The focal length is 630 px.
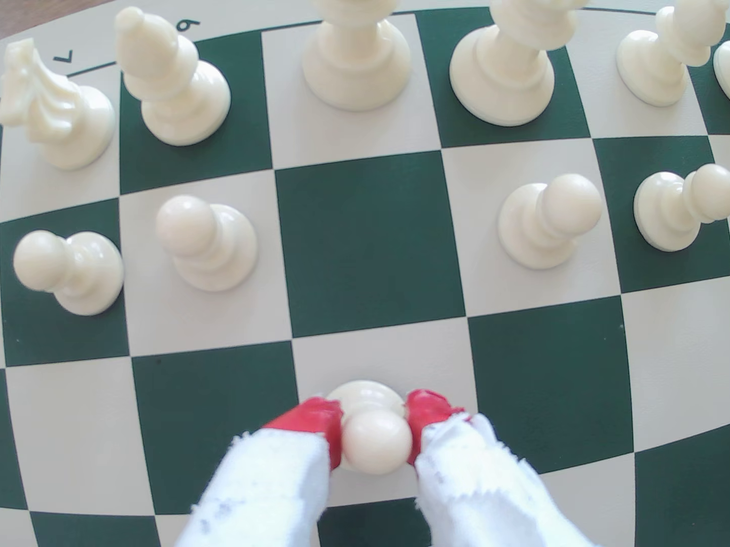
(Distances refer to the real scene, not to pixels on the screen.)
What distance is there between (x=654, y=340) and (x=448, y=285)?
51 millimetres

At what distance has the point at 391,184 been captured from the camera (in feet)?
0.44

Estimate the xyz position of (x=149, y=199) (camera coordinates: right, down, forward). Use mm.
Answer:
(-49, -17, 135)

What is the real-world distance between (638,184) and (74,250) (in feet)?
0.42

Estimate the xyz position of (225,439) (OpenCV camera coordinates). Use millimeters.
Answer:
(-30, 36, 128)

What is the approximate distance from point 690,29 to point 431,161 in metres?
0.07

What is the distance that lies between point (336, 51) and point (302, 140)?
0.02 meters

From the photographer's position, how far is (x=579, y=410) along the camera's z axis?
5.07 inches

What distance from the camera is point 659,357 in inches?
5.12

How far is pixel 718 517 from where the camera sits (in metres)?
0.12

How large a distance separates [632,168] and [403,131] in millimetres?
56

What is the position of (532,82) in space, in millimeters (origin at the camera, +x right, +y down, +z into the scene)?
(36, -41, 124)

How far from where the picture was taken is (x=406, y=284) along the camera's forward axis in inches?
5.21

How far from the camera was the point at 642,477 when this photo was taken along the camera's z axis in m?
0.13

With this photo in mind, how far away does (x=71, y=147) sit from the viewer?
0.422 ft

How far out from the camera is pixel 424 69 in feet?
0.46

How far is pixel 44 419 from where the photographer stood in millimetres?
129

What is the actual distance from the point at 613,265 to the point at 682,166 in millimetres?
34
